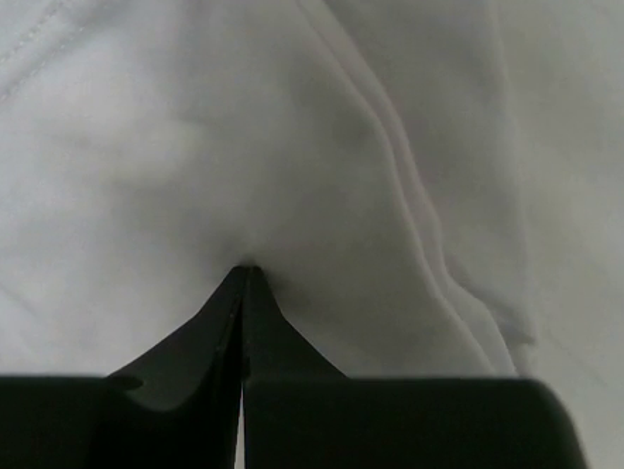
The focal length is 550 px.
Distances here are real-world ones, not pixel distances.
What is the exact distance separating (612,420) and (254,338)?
120 millimetres

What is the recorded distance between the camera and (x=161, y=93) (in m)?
0.124

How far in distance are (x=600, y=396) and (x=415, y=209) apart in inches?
3.06

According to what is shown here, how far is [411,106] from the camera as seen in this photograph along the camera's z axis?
0.120m

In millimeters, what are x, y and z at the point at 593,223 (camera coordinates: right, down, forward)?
(63, -2, 129)

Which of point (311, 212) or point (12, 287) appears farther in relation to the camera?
point (12, 287)

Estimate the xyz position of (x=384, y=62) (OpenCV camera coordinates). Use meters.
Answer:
(0.015, -0.036, 0.116)

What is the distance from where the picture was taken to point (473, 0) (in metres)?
0.106

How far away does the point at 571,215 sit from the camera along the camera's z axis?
12.8cm

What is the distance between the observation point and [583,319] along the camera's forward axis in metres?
0.144

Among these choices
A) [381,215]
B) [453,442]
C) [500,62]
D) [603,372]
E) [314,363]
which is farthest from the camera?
[603,372]

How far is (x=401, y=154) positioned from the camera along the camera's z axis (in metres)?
0.126

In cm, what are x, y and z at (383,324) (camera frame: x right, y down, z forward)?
(1.9, 2.4, 14.9)

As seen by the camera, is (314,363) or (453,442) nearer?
(453,442)

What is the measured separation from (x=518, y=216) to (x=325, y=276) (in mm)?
48

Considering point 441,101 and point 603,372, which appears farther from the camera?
point 603,372

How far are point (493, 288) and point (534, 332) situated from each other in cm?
1.8

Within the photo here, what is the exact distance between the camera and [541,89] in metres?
0.114

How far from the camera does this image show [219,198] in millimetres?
136

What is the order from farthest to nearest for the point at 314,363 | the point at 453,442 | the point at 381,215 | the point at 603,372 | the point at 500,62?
the point at 603,372 > the point at 381,215 > the point at 500,62 > the point at 314,363 > the point at 453,442

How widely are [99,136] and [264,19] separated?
5.1 centimetres

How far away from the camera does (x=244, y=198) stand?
0.135 meters

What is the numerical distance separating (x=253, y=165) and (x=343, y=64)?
3.2cm
